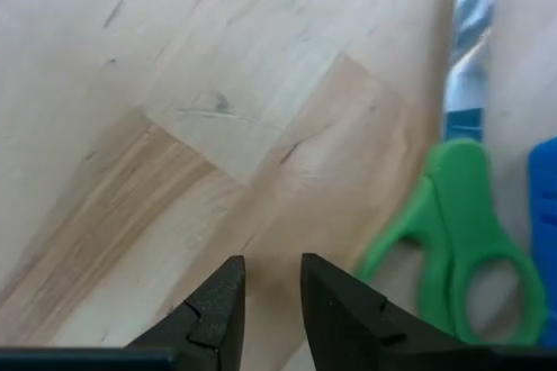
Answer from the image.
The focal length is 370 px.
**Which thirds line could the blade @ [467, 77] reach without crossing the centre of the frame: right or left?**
right

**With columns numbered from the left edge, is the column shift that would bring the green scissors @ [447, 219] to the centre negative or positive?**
negative

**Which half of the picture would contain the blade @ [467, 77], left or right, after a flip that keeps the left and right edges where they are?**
right

